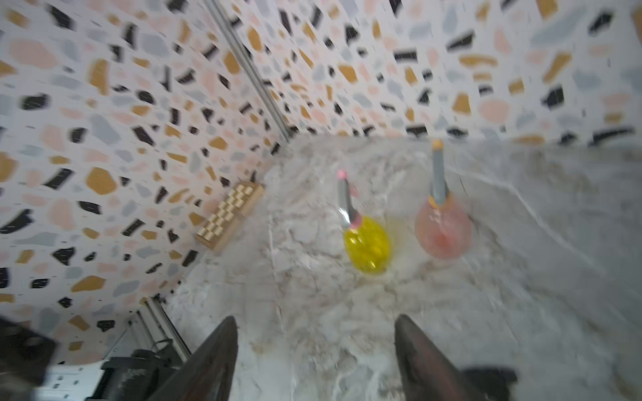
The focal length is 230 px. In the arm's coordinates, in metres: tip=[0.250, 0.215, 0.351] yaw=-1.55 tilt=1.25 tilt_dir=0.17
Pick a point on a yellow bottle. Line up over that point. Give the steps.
Yellow bottle: at (366, 243)
Spot straight below the gripper: (414, 398)
Offset right in the image ≈ -0.015 m
Offset up in the image ≈ 0.188 m
Image right, in the arm's axes = (cos(yaw), sin(yaw)) = (cos(-1.55), sin(-1.55)) = (0.021, -1.000)
Image up, in the arm's axes = (-sin(yaw), cos(yaw)) = (1.000, 0.021)
Move = offset right × image right + offset up × image up = -0.015 × (0.021, -1.000) + 0.188 × (1.000, 0.021) = (0.188, 0.019) m
New position = tip + move = (0.250, 0.215) + (0.188, 0.019) = (0.438, 0.234) m
Distance to move = √(0.188² + 0.019²) = 0.189 m
Lined up before moving (within 0.02 m)? 0.189 ≥ 0.02, so no
